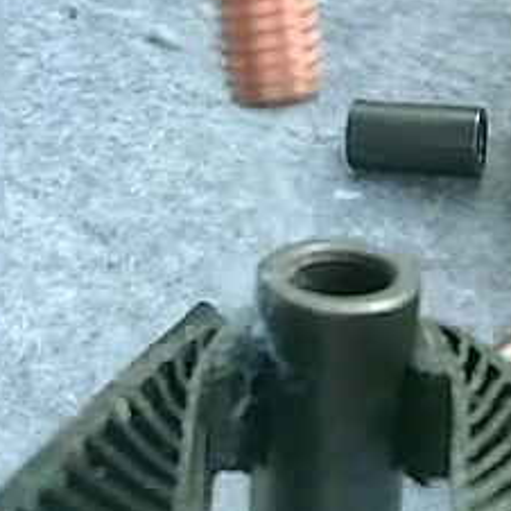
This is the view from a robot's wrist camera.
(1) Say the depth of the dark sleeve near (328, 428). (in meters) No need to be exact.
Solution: 0.11 meters, roughly.
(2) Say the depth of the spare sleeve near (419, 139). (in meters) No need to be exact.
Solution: 0.25 meters, roughly.
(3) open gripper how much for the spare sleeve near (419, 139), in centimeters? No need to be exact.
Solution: Probably around 2 centimeters.
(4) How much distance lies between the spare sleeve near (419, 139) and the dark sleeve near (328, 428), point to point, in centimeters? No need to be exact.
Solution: 15 centimeters
